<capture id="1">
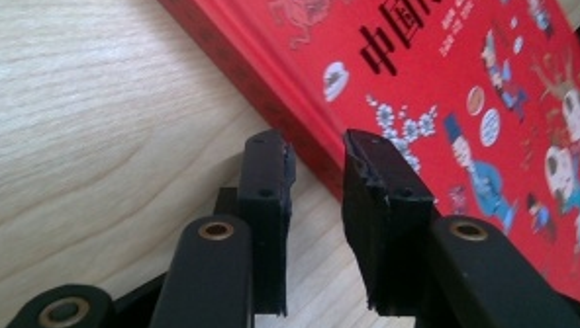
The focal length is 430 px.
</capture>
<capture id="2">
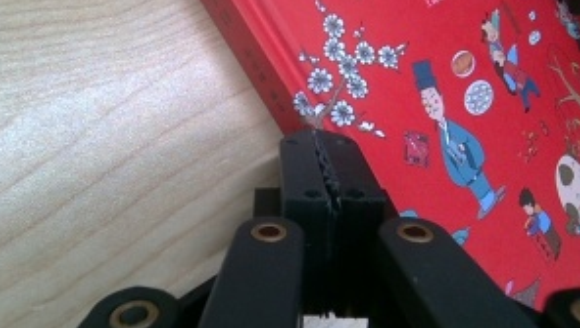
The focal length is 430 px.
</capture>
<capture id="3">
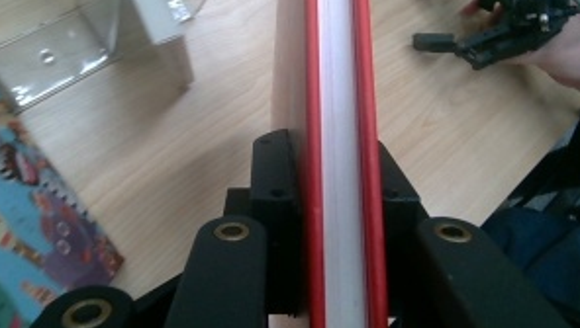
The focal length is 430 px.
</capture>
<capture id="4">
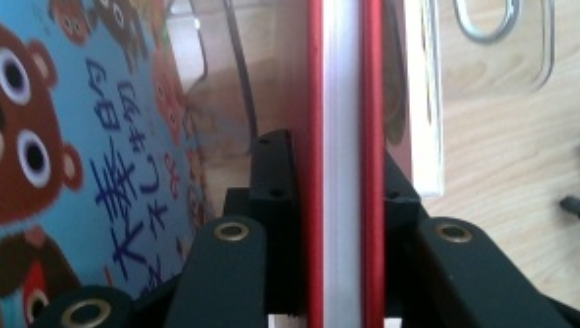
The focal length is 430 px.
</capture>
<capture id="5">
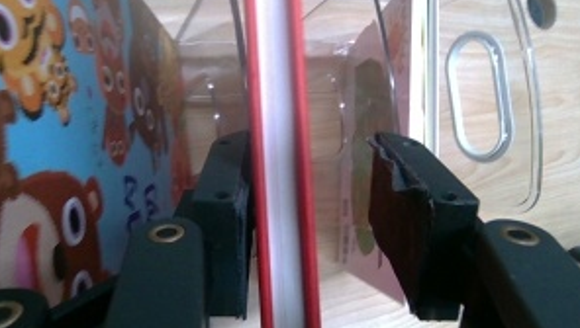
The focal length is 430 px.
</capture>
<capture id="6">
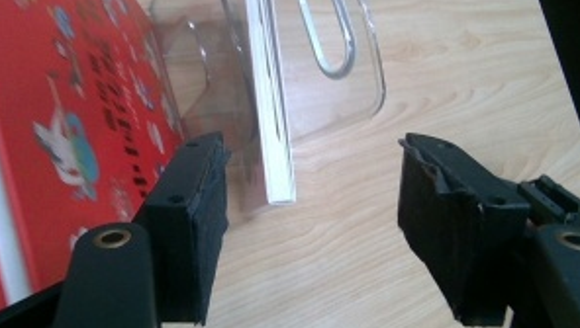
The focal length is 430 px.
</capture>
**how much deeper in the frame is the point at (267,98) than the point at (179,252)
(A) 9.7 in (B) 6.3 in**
(B)

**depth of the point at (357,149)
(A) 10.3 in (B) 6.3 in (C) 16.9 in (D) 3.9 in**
(C)

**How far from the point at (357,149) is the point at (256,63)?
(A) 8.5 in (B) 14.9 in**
(A)

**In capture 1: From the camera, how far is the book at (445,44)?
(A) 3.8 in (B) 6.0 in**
(B)

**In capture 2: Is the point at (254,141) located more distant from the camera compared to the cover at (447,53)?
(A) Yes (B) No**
(B)

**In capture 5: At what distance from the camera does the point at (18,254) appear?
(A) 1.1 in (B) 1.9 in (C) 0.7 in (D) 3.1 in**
(D)

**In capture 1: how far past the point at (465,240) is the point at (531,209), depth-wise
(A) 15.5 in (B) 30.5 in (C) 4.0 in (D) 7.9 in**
(C)

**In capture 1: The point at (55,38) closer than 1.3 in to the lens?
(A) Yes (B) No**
(B)

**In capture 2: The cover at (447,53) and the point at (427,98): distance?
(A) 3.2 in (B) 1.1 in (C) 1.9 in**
(B)

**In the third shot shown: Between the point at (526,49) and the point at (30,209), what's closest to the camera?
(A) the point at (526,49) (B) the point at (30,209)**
(B)

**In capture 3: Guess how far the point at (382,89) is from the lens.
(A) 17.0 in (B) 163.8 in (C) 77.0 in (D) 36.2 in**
(A)

